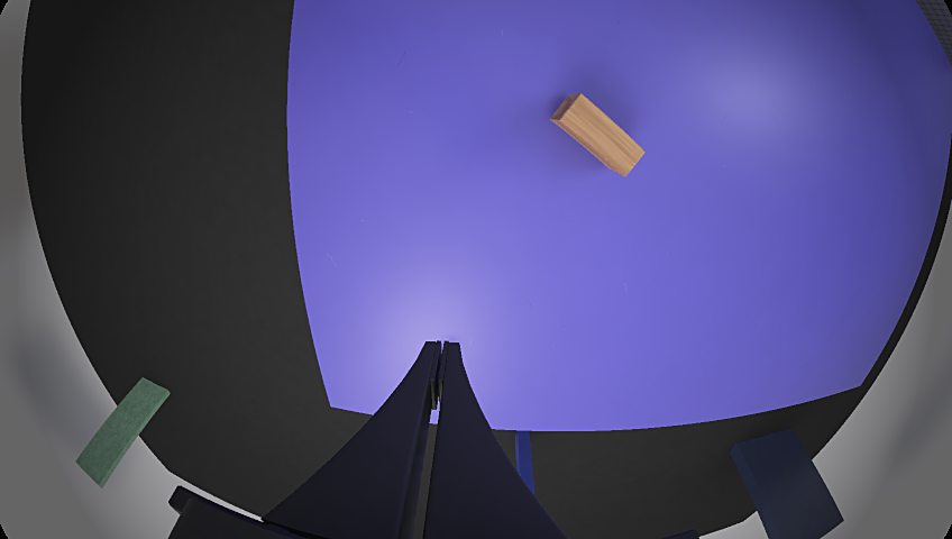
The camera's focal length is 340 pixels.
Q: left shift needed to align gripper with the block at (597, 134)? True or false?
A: false
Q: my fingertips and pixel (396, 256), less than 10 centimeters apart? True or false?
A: false
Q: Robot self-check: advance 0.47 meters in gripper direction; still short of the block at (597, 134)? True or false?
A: false
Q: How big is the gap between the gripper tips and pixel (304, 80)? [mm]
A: 322 millimeters.
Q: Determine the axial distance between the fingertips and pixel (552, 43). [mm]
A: Something like 236 millimeters.
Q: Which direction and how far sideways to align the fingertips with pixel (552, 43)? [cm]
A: Something like 7.8 centimeters to the right.
